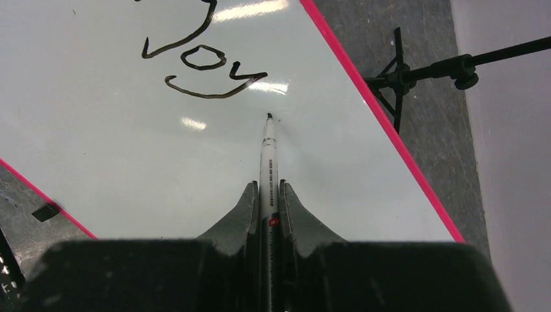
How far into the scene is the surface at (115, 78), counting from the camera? About 19.6 cm.
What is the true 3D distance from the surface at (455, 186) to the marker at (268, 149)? Estimated: 50.2 cm.
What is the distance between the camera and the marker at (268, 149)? Maybe 16.0 cm.
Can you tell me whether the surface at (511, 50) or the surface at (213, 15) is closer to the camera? That would be the surface at (213, 15).
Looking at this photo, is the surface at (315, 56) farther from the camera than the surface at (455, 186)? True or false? false
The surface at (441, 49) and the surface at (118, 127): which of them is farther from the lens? I'd go with the surface at (441, 49).
